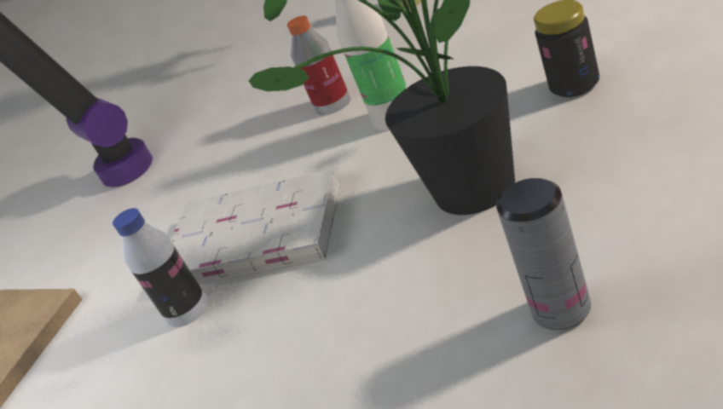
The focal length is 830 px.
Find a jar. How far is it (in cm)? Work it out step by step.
Location: (566, 48)
Opposite edges: (541, 55), (592, 42)
Span in pixels = √((592 − 541)² + (55 − 42)²) = 53 px
Physical span ≈ 5.9 cm
Distance from the camera = focal length × physical span / span in pixels = 830 × 5.9 / 53 = 92.4 cm
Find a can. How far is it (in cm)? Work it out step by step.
Location: (544, 252)
Opposite edges: (515, 263), (575, 243)
Span in pixels = √((575 − 515)² + (263 − 243)²) = 63 px
Physical span ≈ 5.1 cm
Distance from the camera = focal length × physical span / span in pixels = 830 × 5.1 / 63 = 67.2 cm
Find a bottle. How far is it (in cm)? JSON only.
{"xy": [320, 72], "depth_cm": 114.6}
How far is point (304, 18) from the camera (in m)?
1.128
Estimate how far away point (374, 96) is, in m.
1.064
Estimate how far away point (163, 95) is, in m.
1.454
